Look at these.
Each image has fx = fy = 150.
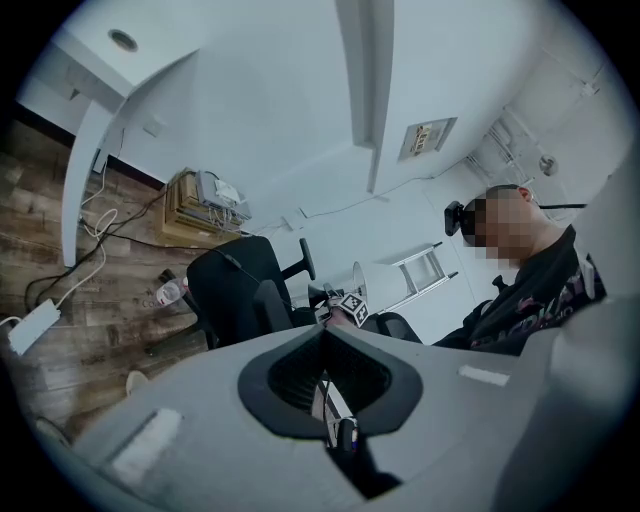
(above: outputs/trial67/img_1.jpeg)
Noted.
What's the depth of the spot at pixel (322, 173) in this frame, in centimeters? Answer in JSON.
{"estimate_cm": 115.7}
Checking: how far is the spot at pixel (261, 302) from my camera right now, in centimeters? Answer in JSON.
{"estimate_cm": 23.7}
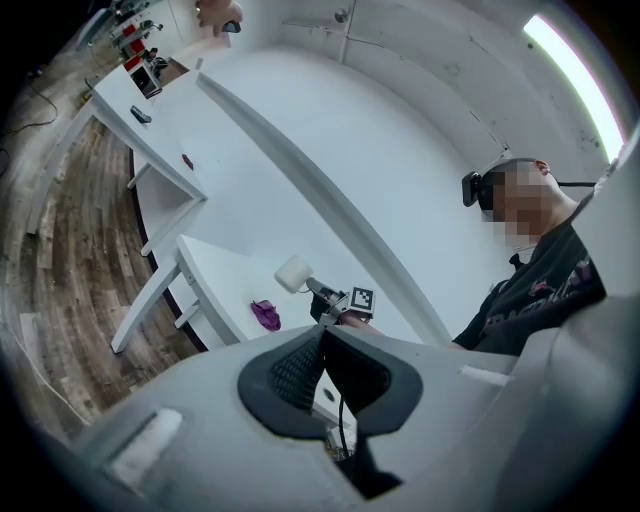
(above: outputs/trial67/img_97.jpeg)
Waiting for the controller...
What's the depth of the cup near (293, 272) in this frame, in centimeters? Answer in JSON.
{"estimate_cm": 41.7}
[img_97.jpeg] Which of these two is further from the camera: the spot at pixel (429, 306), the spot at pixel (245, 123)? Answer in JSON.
{"estimate": "spot at pixel (245, 123)"}
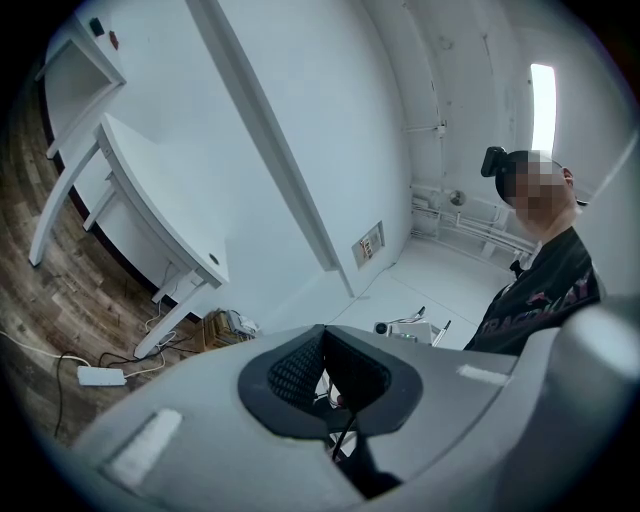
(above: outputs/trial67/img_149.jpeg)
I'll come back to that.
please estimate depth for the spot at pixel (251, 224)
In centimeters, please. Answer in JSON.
{"estimate_cm": 105.4}
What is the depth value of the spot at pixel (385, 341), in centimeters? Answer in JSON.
{"estimate_cm": 8.0}
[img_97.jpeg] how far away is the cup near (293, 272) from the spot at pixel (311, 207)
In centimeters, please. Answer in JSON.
{"estimate_cm": 71.4}
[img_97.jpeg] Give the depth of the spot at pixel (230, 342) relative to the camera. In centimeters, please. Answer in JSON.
{"estimate_cm": 34.9}
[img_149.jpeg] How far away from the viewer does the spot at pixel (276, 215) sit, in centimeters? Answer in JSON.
{"estimate_cm": 114.0}
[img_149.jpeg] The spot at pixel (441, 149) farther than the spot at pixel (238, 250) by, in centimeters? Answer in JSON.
{"estimate_cm": 17.3}
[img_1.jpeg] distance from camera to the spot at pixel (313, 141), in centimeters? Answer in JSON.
{"estimate_cm": 86.5}
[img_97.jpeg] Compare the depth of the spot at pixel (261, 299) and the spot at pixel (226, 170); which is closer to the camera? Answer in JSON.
{"estimate": "spot at pixel (261, 299)"}
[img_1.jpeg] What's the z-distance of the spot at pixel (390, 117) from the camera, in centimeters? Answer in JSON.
{"estimate_cm": 67.1}
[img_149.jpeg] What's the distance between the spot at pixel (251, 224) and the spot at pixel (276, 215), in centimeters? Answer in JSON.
{"estimate_cm": 20.4}
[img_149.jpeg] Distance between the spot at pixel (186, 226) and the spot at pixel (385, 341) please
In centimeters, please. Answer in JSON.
{"estimate_cm": 72.9}
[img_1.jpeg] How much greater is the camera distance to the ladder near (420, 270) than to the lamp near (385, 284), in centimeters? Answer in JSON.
{"estimate_cm": 94.4}
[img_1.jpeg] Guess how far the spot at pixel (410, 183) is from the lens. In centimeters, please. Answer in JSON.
{"estimate_cm": 157.2}
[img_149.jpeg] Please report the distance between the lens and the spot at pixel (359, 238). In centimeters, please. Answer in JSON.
{"estimate_cm": 160.8}
